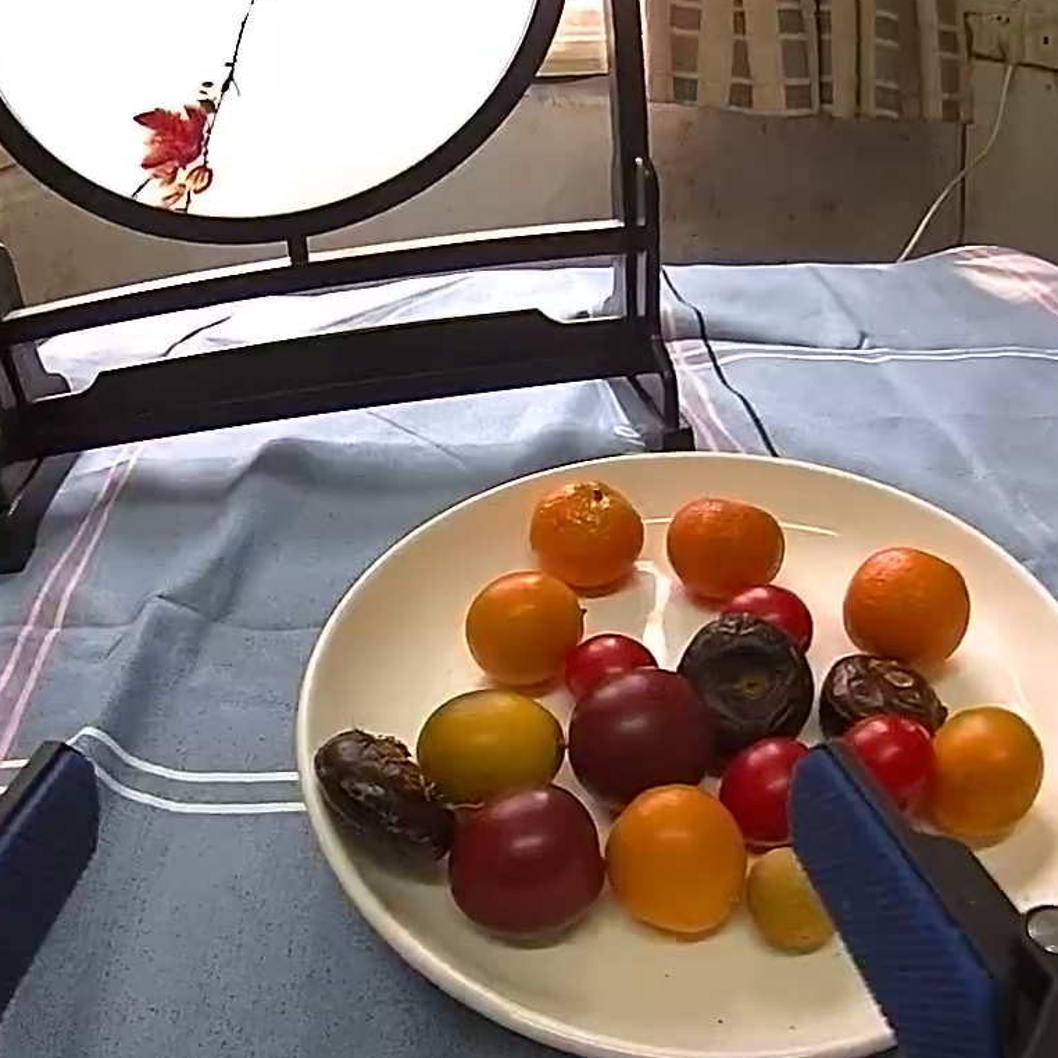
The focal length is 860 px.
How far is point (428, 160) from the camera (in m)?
0.388
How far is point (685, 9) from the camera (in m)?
0.820
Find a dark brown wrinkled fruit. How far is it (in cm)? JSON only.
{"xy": [372, 782], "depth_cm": 20.6}
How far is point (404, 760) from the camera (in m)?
0.214
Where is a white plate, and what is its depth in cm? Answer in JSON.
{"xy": [628, 996], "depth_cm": 18.1}
